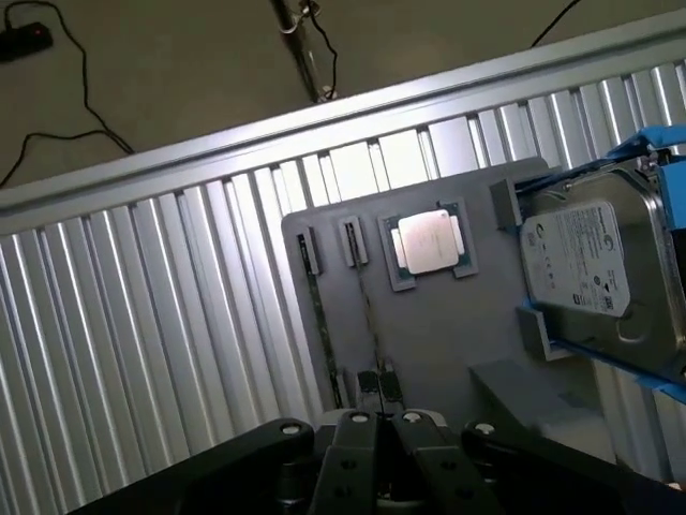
Taking 77 cm as the threshold, is the surface at (x=522, y=91) beyond it from the camera?
A. Yes
B. No
B
How far does the grey tray at pixel (x=450, y=343) lie from the point of view of this shot?
A. 22.1 cm
B. 32.0 cm
B
Work out how far the ram at pixel (x=364, y=307) is from the camera's viewpoint.
A. 32.3 cm
B. 66.2 cm
A
Which is nearest the camera out of the surface at (x=540, y=354) and the surface at (x=98, y=59)?
A. the surface at (x=98, y=59)
B. the surface at (x=540, y=354)
B
which is nearer, the processor at pixel (x=427, y=241) or the surface at (x=595, y=452)
A. the processor at pixel (x=427, y=241)
B. the surface at (x=595, y=452)
B
distance camera the surface at (x=272, y=99)
A. 17.9 cm
B. 33.6 cm
C. 118.4 cm
D. 63.1 cm
C
Checking: how far is the surface at (x=20, y=115) from my camera right now?
A. 921.1 cm
B. 241.1 cm
C. 471.3 cm
D. 123.4 cm
D
